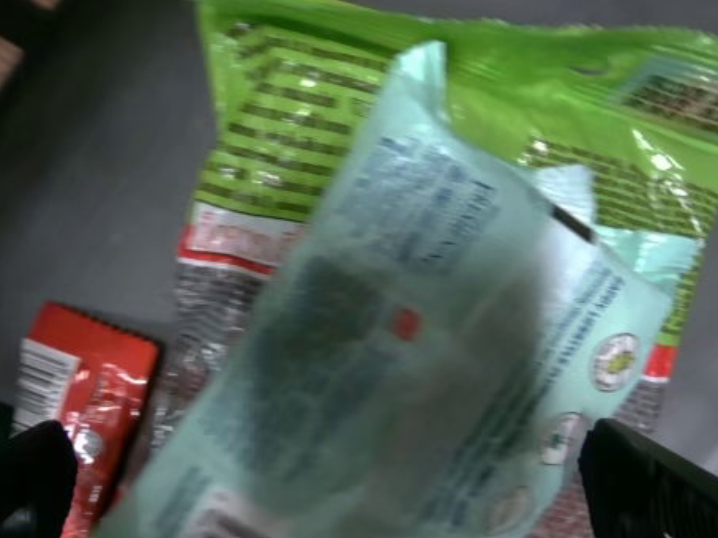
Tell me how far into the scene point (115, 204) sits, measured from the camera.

13 centimeters.

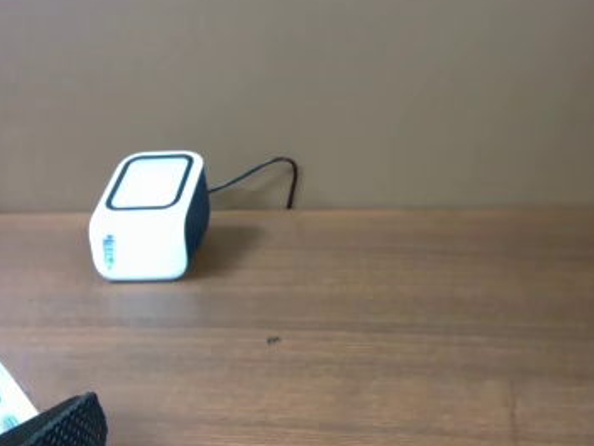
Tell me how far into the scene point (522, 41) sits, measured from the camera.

52 centimeters.

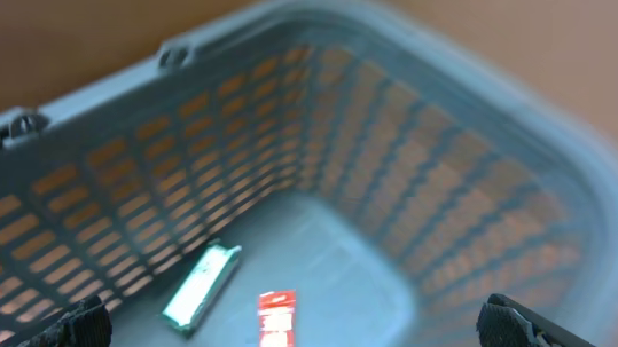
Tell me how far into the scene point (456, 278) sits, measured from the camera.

36 centimeters.

